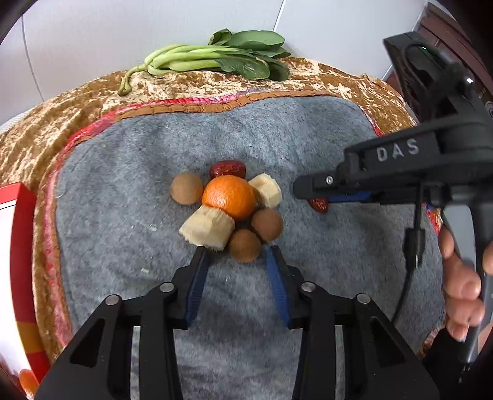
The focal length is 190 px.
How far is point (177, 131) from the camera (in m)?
0.147
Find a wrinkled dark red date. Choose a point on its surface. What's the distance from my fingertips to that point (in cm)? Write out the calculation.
Where the fingertips would meet: pixel (236, 250), depth ≈ 13.1 cm
Wrinkled dark red date: pixel (228, 167), depth ≈ 13.6 cm
Ahead = object depth - fingertip depth = 13.6 - 13.1 = 0.5 cm
Right of the fingertips ≈ -0.6 cm
Down from the fingertips ≈ -6.0 cm
Total distance = sqrt(ahead^2 + right^2 + down^2) = sqrt(0.5^2 + (-0.6)^2 + (-6.0)^2) = 6.1 cm
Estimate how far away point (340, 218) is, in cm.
14.9
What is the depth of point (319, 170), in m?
0.166
